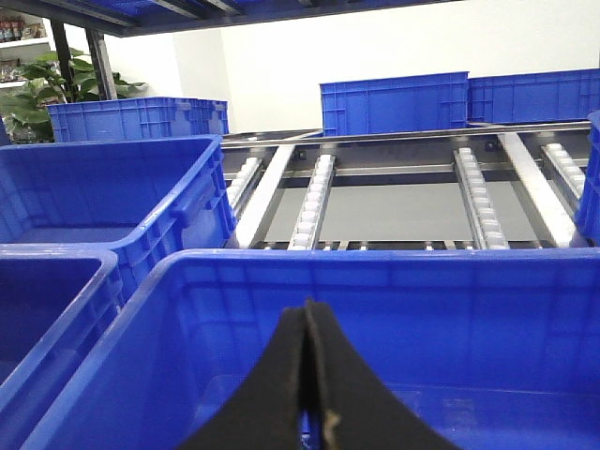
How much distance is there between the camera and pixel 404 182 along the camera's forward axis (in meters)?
0.959

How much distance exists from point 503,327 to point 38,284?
1.474 feet

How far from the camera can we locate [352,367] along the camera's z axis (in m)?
0.084

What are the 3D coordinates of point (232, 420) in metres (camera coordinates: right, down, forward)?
(-0.011, 0.031, 0.069)

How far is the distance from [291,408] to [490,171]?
3.045 feet

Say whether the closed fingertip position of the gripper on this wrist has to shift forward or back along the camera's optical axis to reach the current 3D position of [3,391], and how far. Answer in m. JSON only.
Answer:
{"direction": "forward", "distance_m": 0.195}

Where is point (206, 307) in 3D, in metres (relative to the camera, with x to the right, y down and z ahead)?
(-0.095, 0.090, 0.453)

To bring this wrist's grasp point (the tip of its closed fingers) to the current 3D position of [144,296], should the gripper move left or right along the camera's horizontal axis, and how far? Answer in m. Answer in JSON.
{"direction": "left", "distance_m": 0.133}

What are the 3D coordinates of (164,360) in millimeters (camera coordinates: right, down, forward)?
(-123, 129, 409)

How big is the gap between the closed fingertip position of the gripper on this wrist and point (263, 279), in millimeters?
311

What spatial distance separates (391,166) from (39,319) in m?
0.705

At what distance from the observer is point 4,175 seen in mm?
798

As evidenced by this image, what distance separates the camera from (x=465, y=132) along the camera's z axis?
0.938 meters

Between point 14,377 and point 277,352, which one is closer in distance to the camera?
point 277,352

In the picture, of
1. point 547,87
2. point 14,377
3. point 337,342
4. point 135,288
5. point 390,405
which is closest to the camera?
point 390,405

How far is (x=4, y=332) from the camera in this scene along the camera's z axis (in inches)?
20.50

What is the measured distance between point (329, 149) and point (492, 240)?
0.451m

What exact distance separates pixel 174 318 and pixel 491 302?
28.2 centimetres

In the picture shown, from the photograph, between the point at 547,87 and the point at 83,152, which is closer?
the point at 83,152

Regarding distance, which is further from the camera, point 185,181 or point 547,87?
point 547,87

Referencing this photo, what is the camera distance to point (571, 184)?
750 mm

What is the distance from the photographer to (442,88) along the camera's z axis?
1.185 m

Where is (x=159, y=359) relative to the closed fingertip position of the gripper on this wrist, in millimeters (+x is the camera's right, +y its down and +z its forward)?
(-126, 94, 285)

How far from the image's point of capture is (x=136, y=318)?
36.9 cm

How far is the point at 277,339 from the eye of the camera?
9.5 cm

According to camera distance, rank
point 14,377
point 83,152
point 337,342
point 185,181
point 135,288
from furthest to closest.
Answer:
point 83,152 > point 185,181 > point 135,288 > point 14,377 > point 337,342

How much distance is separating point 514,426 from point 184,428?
0.300 m
